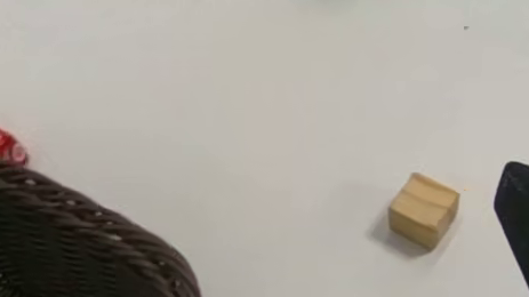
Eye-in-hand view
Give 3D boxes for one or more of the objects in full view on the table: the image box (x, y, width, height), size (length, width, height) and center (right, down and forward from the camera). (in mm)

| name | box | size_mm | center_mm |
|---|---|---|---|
| wooden cube | [388, 174, 71, 75] | [29, 27, 24] | [80, 34, 384] |

